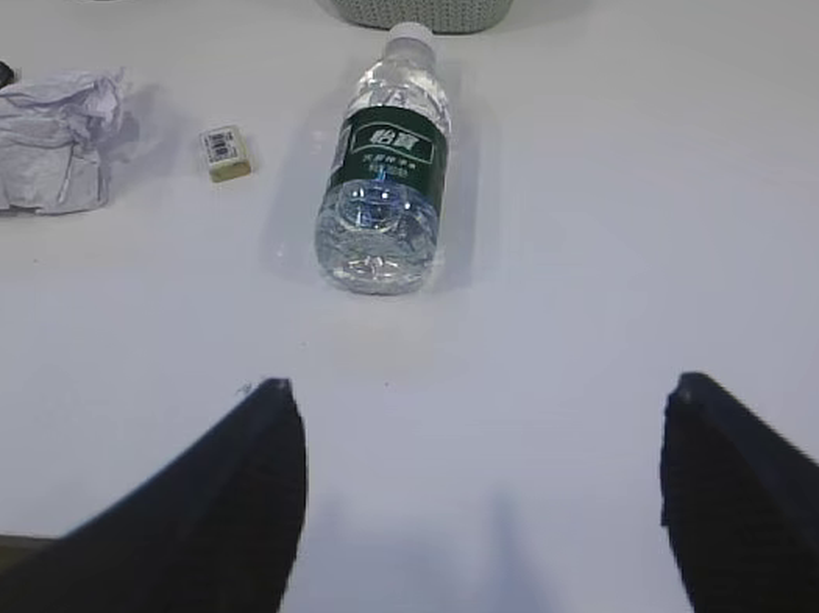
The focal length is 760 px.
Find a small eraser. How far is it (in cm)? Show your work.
Pixel: (225, 155)
Edge pixels: (207, 159), (246, 148)
Size in pixels = √((246 − 207)² + (159 − 148)²) = 41 px
Actual size ≈ 2.2 cm
Distance from the camera = focal length × actual size ÷ size in pixels = 760 × 2.2 ÷ 41 = 40.8 cm
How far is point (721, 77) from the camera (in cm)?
50.3
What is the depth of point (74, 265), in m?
0.41
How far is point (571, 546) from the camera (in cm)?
31.9
